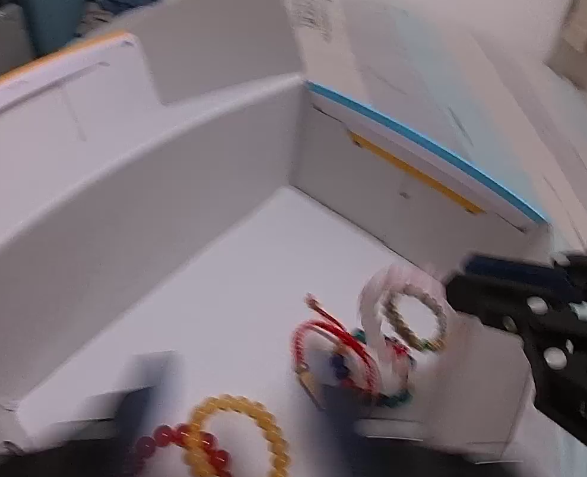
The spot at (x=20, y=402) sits 18 centimetres from the camera.
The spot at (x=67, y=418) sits 19 centimetres from the camera.
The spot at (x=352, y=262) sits 32 centimetres from the camera.
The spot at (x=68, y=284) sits 18 centimetres from the camera.
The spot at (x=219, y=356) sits 24 centimetres from the camera.
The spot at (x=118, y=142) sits 36 centimetres from the camera.
